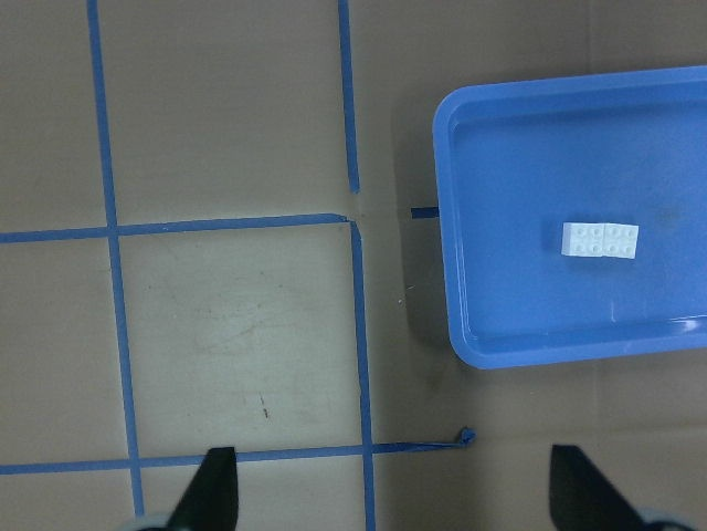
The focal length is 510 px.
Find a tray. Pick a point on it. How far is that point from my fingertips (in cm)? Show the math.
Where the fingertips would meet: pixel (396, 451), depth ≈ 16.0 cm
Tray: pixel (608, 148), depth ≈ 50.7 cm
Forward = object depth − fingertip depth = 50.7 − 16.0 = 34.7 cm
Right of the fingertips ≈ 23.6 cm
Down from the fingertips ≈ -17.3 cm
Total distance = √(forward² + right² + down²) = √(34.7² + 23.6² + (-17.3)²) = 45.4 cm
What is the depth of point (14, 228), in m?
0.506
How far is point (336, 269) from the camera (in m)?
0.514
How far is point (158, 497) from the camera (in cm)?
53.0
